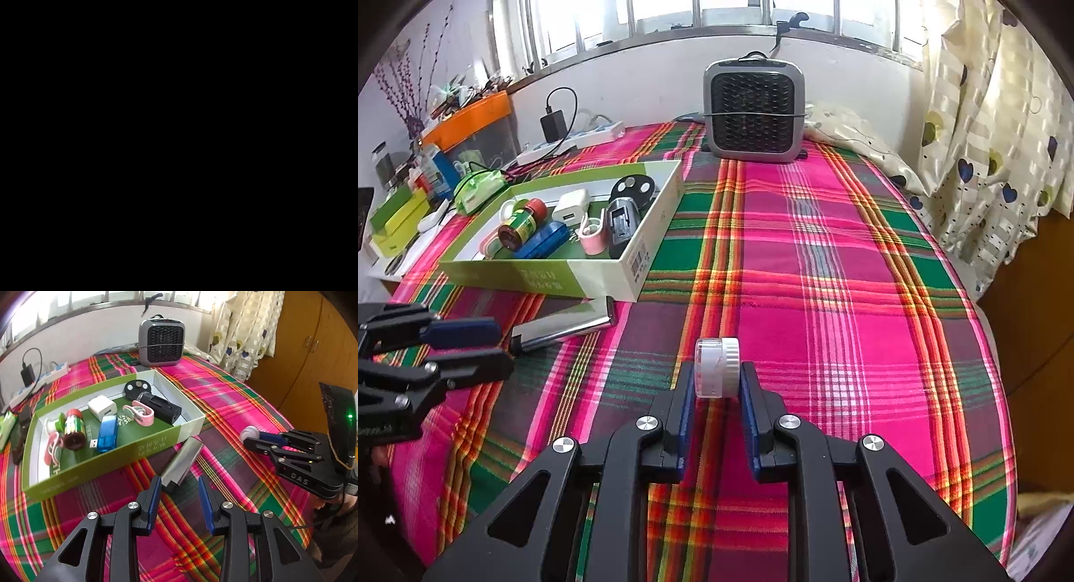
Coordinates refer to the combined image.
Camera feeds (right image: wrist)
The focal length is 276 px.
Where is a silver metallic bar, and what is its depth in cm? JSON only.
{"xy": [564, 327], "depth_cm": 15.2}
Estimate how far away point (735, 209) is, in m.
0.232
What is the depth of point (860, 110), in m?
0.414
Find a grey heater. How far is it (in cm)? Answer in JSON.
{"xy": [752, 117], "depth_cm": 25.9}
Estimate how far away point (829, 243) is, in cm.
19.7
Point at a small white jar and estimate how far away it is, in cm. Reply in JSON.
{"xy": [717, 367], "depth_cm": 11.0}
